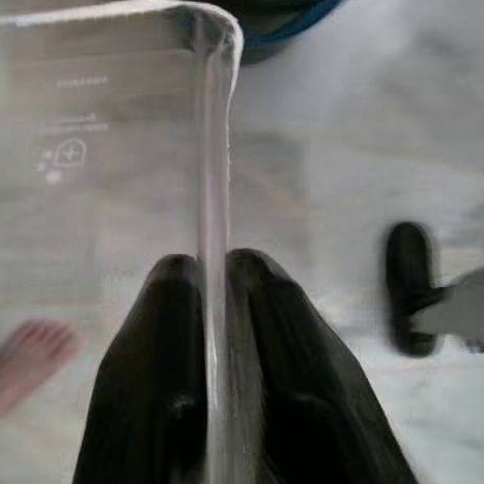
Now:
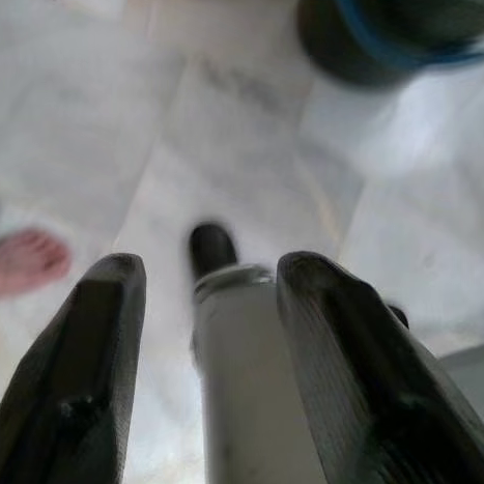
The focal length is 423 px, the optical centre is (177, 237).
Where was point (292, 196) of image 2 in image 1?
[238, 193]
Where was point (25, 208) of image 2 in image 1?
[12, 309]
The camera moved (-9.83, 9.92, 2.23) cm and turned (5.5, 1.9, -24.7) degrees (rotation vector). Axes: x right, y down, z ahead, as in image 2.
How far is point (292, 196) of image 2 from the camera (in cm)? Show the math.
Match in image 1: (238, 193)
Lens distortion: small
Corrected for the turn = (238, 193) rotated by (-5.5, -1.9, 24.7) degrees = (228, 259)
Shift in x = 228 - 292 = -64 px
Pixels from centre = 228 - 177 = 51 px
Depth = (focal length · move right - pixels from centre · move ahead) / shift = (423 · (-9.83) - 51 · 2.23) / (-64) = (-4158.09 - 113.73) / (-64) = -4271.82 / (-64) = 66.7 cm
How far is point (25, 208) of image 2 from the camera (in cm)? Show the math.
Match in image 1: (12, 309)
Lens distortion: small
Corrected for the turn = (12, 309) rotated by (-5.5, -1.9, 24.7) degrees = (-30, 270)
Shift in y = 270 - 208 = 62 px
Pixels from centre = 270 - 237 = 33 px
Depth = (focal length · move down - pixels from centre · move ahead) / shift = (423 · 9.92 - 33 · 2.23) / 62 = (4196.16 - 73.59) / 62 = 4122.57 / 62 = 66.5 cm
